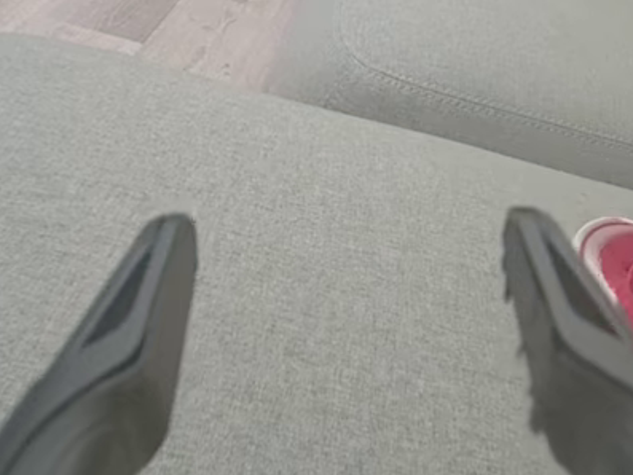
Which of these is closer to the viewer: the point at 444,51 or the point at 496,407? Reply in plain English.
The point at 496,407 is nearer the lens.

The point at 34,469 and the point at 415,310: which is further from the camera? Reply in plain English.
The point at 415,310 is more distant.

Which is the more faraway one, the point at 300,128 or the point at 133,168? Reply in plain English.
The farther one is the point at 300,128.

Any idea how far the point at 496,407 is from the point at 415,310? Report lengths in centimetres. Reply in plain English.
About 5.0 cm apart.

